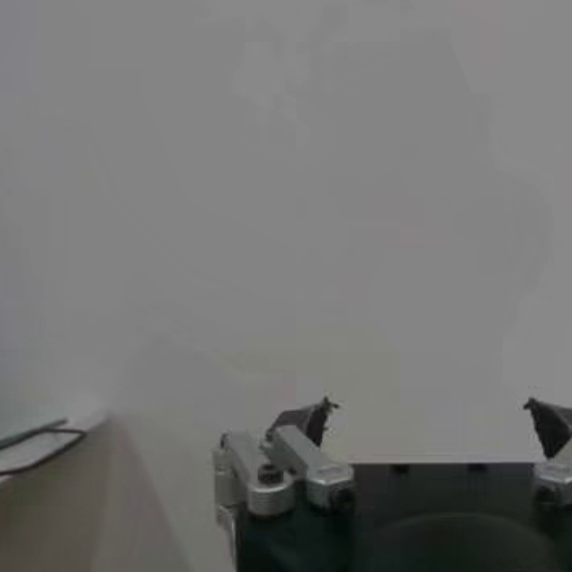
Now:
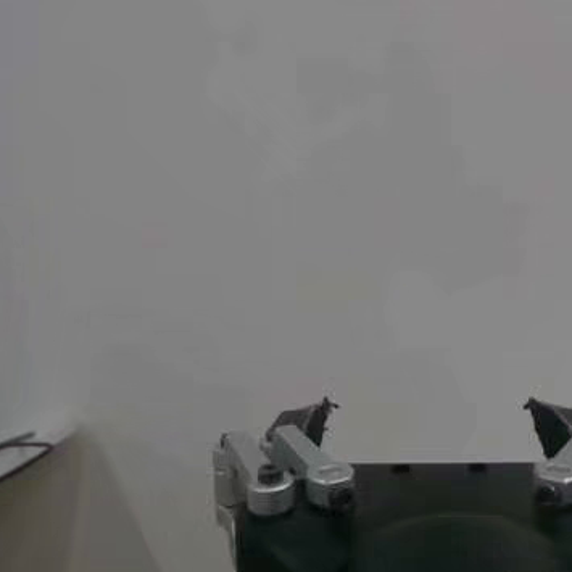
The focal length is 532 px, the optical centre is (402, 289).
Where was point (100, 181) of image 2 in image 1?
[132, 173]
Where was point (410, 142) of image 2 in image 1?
[438, 136]
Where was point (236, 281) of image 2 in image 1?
[263, 273]
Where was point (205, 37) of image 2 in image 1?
[236, 31]
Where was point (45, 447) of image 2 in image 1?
[78, 433]
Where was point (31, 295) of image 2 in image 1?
[64, 285]
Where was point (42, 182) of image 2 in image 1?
[76, 174]
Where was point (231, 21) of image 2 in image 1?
[262, 15]
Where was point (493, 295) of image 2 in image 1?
[520, 290]
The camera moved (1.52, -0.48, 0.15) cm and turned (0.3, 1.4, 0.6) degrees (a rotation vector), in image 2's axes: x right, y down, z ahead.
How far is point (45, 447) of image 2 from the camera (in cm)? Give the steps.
Same point in image 1: (78, 433)
Lens distortion: small
Corrected for the turn = (78, 433) rotated by (-0.3, -1.4, -0.6) degrees = (61, 442)
Disparity in x = 61 - 45 = 16 px
Pixels from centre = 61 - 402 = -341 px
Depth = (focal length · move right - pixels from centre · move ahead) / disparity = (532 · 1.52 - (-341) · 0.15) / 16 = (808.64 - (-51.15)) / 16 = 859.79 / 16 = 53.7 cm
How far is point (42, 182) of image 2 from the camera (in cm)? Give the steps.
Same point in image 1: (76, 174)
Lens distortion: small
Corrected for the turn = (76, 174) rotated by (-0.3, -1.4, -0.6) degrees = (57, 179)
Disparity in x = 57 - 42 = 15 px
Pixels from centre = 57 - 402 = -345 px
Depth = (focal length · move right - pixels from centre · move ahead) / disparity = (532 · 1.52 - (-345) · 0.15) / 15 = (808.64 - (-51.75)) / 15 = 860.39 / 15 = 57.4 cm
